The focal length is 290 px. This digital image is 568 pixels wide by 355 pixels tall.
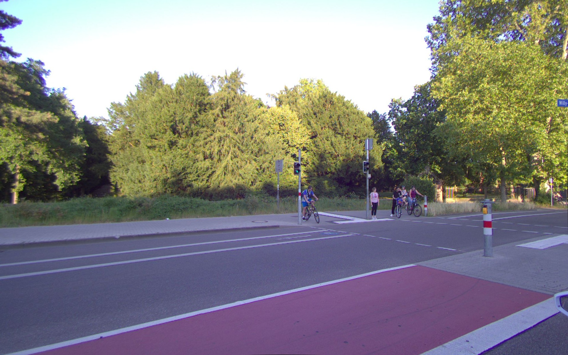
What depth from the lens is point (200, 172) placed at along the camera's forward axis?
37.9 m

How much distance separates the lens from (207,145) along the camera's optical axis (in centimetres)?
3460

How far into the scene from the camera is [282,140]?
39133 millimetres

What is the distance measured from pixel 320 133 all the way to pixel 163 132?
797 inches

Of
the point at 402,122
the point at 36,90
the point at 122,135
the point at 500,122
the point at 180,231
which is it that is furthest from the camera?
the point at 402,122

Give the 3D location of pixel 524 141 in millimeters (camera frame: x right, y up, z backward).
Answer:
(22338, 3427, -27307)

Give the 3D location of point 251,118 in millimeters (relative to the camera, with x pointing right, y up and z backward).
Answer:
(-4653, 7815, -38470)

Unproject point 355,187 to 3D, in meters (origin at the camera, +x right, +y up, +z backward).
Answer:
(10.13, -1.07, -42.49)

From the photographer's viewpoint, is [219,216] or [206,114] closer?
[219,216]

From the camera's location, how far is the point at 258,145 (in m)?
34.8

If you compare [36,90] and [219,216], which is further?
[36,90]

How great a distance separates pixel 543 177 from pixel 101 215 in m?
39.5

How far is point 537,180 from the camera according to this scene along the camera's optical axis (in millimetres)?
30922

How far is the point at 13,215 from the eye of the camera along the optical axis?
40.3 feet

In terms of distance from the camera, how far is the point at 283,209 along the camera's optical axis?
18893 millimetres

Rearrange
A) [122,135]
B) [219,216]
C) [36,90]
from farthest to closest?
[122,135] > [36,90] > [219,216]

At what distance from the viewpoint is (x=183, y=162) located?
32133mm

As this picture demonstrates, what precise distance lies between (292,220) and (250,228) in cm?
287

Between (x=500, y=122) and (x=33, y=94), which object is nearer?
(x=500, y=122)

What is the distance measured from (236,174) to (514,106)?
27.9 m

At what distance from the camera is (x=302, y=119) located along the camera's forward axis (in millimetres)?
43086

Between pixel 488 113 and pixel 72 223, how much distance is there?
30629 mm

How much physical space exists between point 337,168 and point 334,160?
128 centimetres
